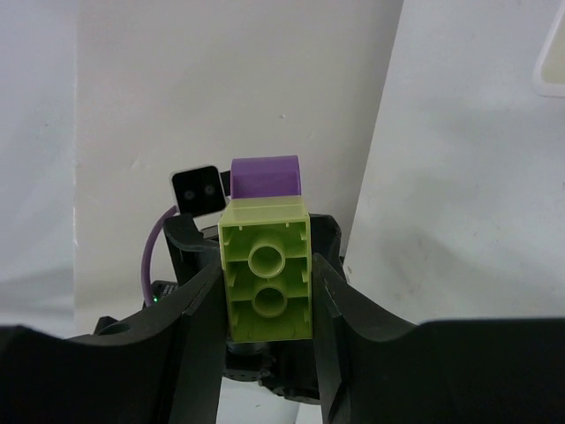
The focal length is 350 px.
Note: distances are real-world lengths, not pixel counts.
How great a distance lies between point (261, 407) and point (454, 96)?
872 millimetres

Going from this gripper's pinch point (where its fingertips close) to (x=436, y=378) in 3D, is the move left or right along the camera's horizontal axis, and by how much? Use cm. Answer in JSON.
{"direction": "right", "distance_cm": 2.0}

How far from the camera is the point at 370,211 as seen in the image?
1.964 feet

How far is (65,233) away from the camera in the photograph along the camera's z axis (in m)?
0.735

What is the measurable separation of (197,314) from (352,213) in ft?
2.272

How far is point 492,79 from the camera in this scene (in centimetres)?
31.9

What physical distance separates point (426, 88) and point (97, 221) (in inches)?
25.46

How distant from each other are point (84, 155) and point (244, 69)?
346 millimetres

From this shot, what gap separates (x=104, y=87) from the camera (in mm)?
630

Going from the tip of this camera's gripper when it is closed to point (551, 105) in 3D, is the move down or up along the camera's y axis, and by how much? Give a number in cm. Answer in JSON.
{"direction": "up", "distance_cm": 9.8}

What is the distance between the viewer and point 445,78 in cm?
40.3

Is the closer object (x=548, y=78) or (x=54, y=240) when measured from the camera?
(x=548, y=78)

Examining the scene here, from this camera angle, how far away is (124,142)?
0.664 metres

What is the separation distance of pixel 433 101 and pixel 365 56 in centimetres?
28.2

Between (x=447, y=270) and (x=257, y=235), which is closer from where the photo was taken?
(x=257, y=235)

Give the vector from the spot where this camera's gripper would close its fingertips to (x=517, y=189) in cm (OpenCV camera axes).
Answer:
(18.7, -3.9, 12.0)

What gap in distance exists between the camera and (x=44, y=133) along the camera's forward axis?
66.6 cm

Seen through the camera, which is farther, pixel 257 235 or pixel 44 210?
pixel 44 210

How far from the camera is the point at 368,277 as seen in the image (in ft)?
1.844

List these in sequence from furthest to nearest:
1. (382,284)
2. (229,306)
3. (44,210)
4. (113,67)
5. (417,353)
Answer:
1. (44,210)
2. (113,67)
3. (382,284)
4. (229,306)
5. (417,353)

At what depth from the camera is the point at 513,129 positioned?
28.4 centimetres

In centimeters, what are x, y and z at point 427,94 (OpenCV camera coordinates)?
(18.3, -15.3, 44.3)

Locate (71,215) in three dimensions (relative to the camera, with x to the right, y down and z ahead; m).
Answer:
(-0.445, 0.003, 0.724)

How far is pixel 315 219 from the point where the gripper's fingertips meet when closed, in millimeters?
50

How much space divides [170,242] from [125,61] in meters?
0.519

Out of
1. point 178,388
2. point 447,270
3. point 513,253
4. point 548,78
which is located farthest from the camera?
point 447,270

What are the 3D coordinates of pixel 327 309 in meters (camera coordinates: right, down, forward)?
(0.011, 0.023, 0.086)
